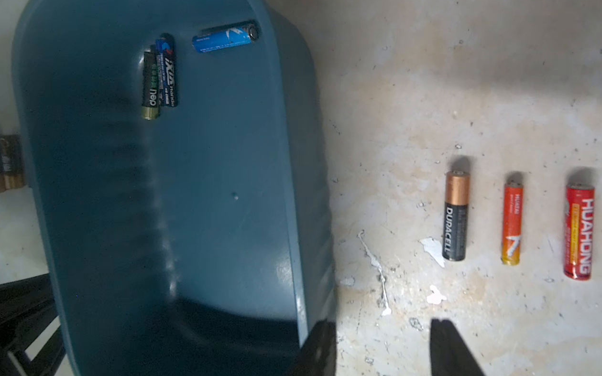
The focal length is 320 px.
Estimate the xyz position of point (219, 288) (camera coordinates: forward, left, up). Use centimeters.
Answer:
(26.6, 5.7, -6.9)

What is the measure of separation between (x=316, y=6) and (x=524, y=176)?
0.511 ft

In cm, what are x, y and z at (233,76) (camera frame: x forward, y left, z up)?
(22.4, 4.3, 7.1)

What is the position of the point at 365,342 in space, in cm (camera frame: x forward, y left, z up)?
(22.7, -4.7, -9.9)

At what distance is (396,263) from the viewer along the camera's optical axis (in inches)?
8.07

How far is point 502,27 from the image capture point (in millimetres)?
151

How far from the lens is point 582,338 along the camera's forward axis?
0.166 m

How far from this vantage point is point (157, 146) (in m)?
0.262

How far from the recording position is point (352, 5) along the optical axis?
0.600 feet

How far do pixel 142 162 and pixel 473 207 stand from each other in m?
0.233

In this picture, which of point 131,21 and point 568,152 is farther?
point 131,21

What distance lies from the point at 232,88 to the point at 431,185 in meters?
0.144

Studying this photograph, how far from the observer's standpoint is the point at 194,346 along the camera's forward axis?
0.271 m

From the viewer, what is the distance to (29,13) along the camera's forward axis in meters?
0.194

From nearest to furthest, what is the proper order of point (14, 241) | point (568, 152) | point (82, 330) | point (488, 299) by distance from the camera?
point (568, 152)
point (488, 299)
point (82, 330)
point (14, 241)

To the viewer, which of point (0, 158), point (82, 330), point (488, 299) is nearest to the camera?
point (488, 299)

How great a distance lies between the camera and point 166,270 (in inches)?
10.98

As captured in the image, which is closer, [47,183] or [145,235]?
[47,183]

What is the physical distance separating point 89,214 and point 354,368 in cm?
19.9

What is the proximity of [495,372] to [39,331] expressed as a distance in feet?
0.972

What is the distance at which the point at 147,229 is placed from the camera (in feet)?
0.886

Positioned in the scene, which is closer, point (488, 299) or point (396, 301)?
point (488, 299)

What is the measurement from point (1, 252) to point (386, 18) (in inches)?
15.91
